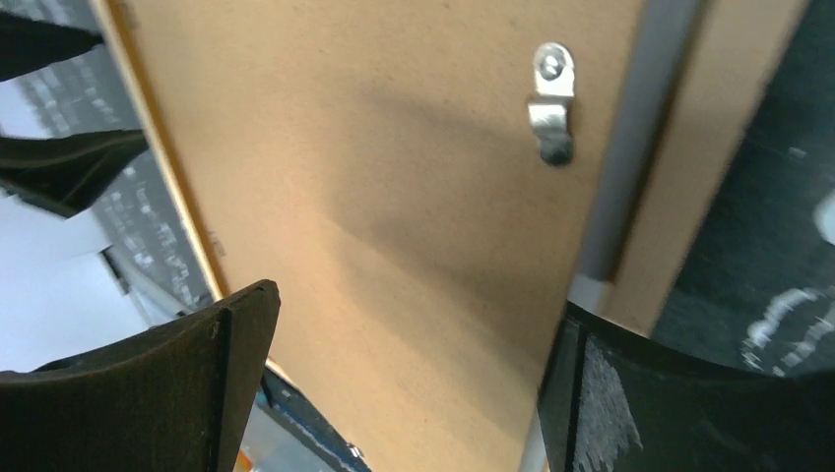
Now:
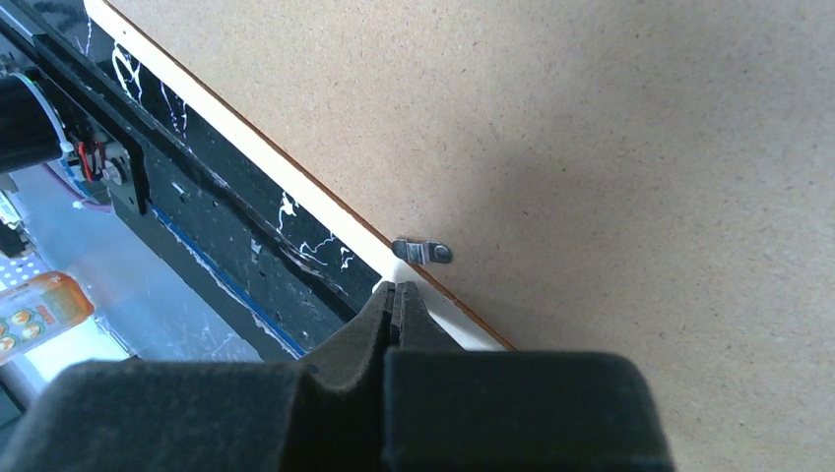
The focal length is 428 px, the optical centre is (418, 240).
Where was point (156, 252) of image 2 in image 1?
[282, 426]
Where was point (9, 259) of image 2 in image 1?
hidden
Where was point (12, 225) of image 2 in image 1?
hidden
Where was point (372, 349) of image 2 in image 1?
on the gripper
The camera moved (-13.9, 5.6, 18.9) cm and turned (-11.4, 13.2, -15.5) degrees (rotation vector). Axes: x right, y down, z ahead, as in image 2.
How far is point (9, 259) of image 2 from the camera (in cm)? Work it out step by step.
Match in image 1: hidden, so can't triangulate
Estimated depth ≈ 80.8 cm
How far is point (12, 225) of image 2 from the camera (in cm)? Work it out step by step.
Match in image 1: hidden, so can't triangulate
Estimated depth ≈ 69.3 cm
